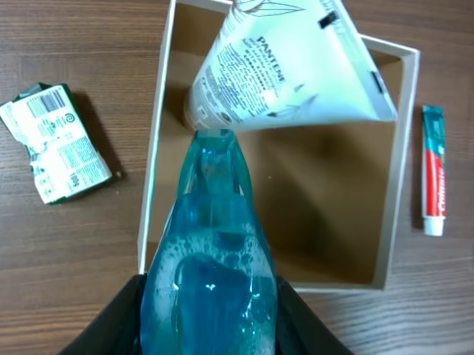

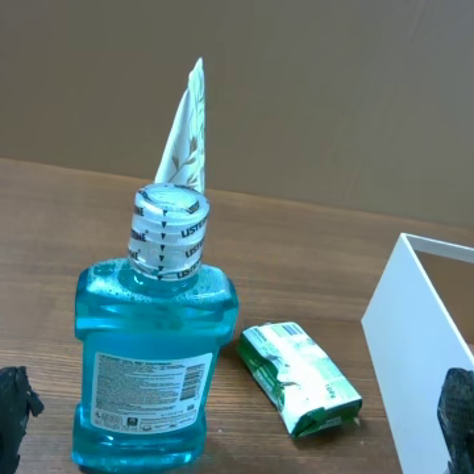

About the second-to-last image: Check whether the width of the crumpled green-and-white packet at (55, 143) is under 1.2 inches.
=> No
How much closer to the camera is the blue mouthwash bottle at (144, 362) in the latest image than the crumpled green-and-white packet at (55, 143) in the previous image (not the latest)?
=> 2.1 inches
